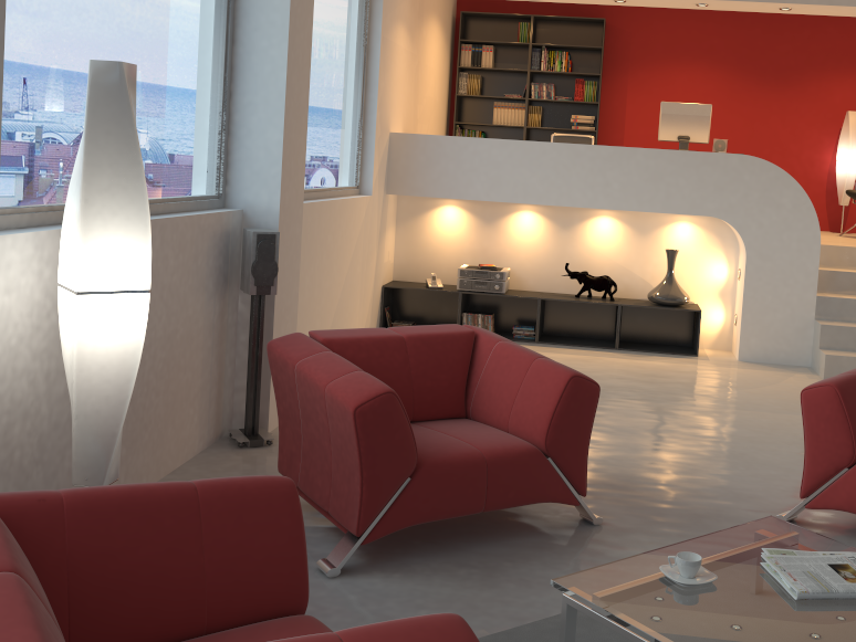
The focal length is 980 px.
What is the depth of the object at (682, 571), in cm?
303.5
